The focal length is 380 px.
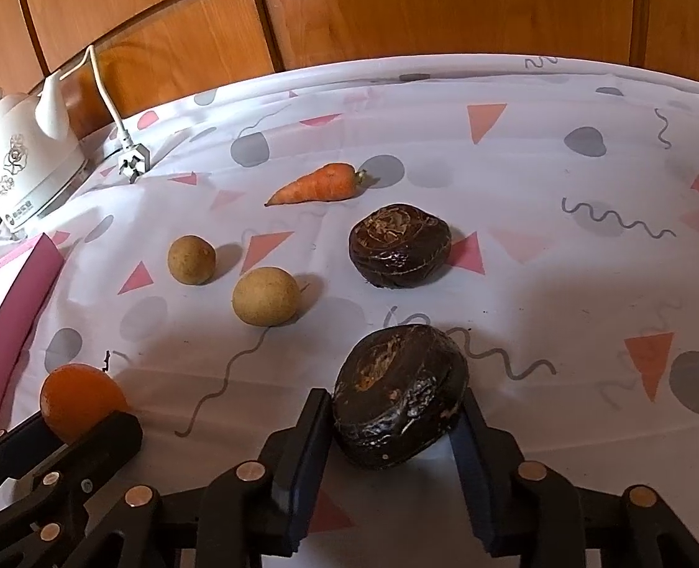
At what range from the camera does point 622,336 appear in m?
0.120

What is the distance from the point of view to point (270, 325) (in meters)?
0.157

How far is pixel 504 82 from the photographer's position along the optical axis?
0.285 meters

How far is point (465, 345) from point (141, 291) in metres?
0.172

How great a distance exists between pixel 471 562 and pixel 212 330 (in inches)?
5.43

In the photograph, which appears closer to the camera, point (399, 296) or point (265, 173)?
point (399, 296)

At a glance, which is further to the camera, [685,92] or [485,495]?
[685,92]

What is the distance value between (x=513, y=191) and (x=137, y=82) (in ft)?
1.524

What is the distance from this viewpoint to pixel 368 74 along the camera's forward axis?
0.331 metres

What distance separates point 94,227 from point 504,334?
300mm

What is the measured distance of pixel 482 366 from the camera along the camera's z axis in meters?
0.127

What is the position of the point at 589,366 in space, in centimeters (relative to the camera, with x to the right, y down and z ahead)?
(8.6, 2.9, 11.6)

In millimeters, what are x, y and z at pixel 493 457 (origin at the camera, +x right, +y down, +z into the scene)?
(33, 40, 78)

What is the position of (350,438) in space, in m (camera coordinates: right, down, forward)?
(0.000, 0.041, 0.096)

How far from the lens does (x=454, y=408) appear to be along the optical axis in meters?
0.095

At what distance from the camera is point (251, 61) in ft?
1.193

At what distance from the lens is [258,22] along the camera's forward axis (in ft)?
1.077

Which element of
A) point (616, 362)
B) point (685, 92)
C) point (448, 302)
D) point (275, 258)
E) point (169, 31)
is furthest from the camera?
point (169, 31)

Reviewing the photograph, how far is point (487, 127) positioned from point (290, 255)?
5.73 inches

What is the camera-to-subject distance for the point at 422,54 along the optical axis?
32.9cm

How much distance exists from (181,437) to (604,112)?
29.9 cm

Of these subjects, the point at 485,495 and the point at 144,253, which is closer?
the point at 485,495

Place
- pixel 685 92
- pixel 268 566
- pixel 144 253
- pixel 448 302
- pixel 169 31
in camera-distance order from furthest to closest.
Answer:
pixel 169 31 > pixel 685 92 > pixel 144 253 > pixel 448 302 > pixel 268 566
